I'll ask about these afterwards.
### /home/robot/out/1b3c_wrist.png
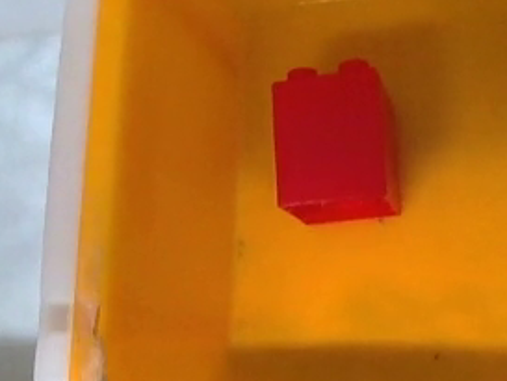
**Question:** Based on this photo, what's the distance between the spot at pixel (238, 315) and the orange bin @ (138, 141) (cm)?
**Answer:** Approximately 7.7 centimetres.

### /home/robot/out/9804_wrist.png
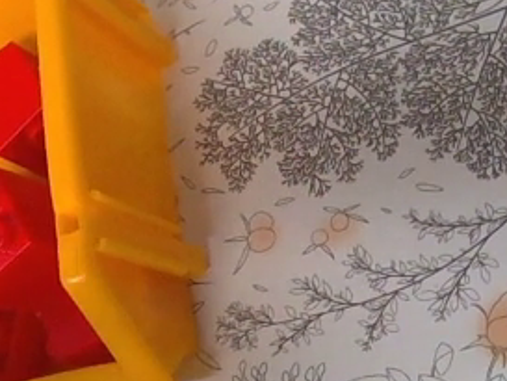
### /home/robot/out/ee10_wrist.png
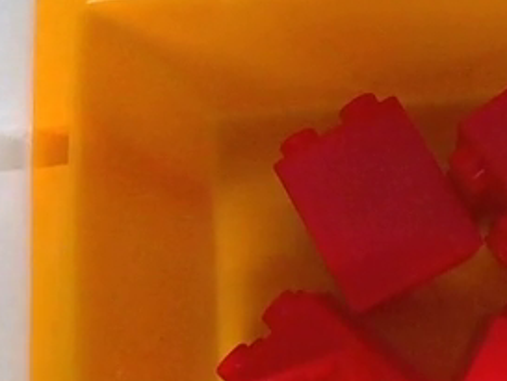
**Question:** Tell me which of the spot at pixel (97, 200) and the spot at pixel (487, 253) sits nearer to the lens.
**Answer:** The spot at pixel (97, 200).

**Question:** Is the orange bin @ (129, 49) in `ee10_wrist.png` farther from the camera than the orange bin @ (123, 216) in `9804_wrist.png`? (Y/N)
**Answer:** N.

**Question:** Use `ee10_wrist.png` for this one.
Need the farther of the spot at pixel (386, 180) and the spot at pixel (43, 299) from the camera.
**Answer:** The spot at pixel (386, 180).

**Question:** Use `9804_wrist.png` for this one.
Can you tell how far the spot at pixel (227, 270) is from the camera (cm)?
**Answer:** Approximately 26.9 centimetres.

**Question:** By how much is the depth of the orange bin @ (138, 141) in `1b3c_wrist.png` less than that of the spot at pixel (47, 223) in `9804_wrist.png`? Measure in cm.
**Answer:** 5.1 centimetres.

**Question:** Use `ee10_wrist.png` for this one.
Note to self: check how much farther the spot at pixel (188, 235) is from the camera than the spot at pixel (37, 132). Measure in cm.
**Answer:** Approximately 4.5 centimetres.

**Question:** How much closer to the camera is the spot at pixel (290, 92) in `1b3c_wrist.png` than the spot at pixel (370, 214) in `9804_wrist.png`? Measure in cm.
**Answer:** 3.5 centimetres.

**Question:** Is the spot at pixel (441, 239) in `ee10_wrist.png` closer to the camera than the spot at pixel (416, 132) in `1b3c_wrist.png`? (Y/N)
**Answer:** Y.

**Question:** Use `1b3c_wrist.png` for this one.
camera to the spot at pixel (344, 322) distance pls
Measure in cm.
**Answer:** Approximately 22.7 centimetres.

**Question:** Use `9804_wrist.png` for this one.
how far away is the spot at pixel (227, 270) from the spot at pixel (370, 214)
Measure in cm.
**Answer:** Approximately 5.8 centimetres.

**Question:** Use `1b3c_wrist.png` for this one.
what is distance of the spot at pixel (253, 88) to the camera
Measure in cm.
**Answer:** Approximately 25.2 centimetres.

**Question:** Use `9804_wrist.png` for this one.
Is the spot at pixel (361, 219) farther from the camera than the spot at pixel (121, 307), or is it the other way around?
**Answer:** The spot at pixel (361, 219).

